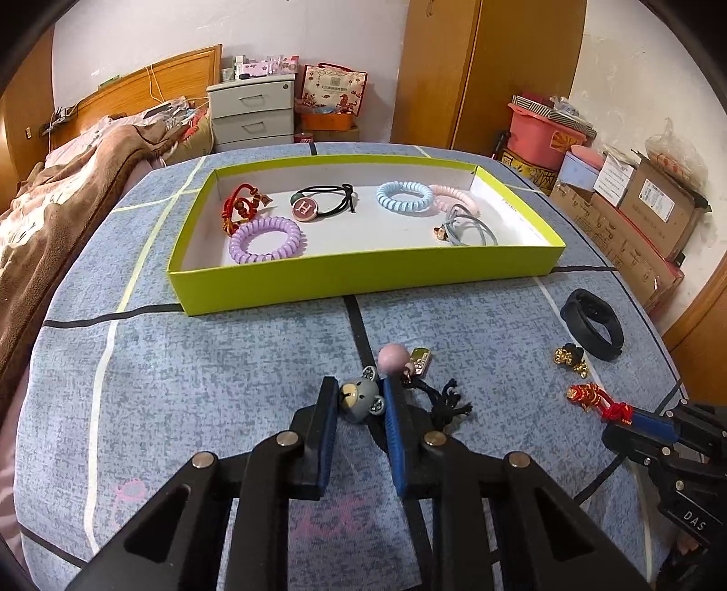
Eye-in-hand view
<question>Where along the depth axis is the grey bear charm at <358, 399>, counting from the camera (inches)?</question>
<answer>4.3</answer>
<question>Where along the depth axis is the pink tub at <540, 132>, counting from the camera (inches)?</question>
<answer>27.1</answer>
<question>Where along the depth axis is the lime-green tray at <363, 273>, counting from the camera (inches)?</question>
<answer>5.8</answer>
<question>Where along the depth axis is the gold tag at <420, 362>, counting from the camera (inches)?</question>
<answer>5.3</answer>
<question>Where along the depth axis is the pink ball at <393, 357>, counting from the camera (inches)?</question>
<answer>5.1</answer>
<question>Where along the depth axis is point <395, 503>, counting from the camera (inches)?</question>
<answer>3.7</answer>
